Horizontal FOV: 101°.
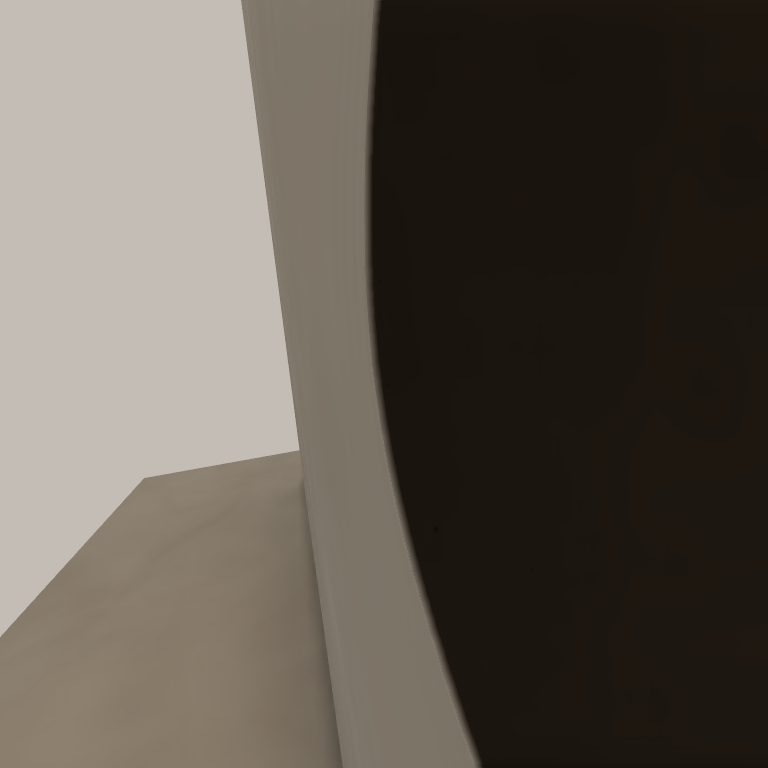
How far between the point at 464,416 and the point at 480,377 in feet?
0.089

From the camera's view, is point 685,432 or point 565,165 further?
point 565,165

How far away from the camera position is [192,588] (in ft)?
3.266

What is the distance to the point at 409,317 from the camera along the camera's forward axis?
0.719 ft

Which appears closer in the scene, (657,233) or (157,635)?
(657,233)

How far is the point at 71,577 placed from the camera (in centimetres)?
107.6

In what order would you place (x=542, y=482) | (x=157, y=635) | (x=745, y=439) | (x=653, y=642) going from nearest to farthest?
1. (x=745, y=439)
2. (x=653, y=642)
3. (x=542, y=482)
4. (x=157, y=635)

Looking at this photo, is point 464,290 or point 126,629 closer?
point 464,290

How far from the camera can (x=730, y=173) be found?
2.36 inches

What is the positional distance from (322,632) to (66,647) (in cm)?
68.2

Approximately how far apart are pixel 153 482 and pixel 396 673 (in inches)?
86.02

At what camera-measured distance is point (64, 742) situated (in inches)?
25.03

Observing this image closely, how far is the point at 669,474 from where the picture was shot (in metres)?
0.076

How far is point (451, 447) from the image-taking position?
18.3cm

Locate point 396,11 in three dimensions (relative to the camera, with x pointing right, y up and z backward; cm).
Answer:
(0.7, 21.5, -18.1)

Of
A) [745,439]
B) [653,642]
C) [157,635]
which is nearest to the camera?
[745,439]

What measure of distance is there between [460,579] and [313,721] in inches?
29.53

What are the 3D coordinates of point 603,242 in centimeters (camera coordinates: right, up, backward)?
(5.9, 3.8, -8.5)

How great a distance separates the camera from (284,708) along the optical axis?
66.7 cm

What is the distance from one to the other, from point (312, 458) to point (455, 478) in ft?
0.301

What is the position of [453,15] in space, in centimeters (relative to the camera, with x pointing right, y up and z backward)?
(2.9, 15.6, -13.3)

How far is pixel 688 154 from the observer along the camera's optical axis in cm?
6.6

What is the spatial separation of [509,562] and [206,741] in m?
0.889
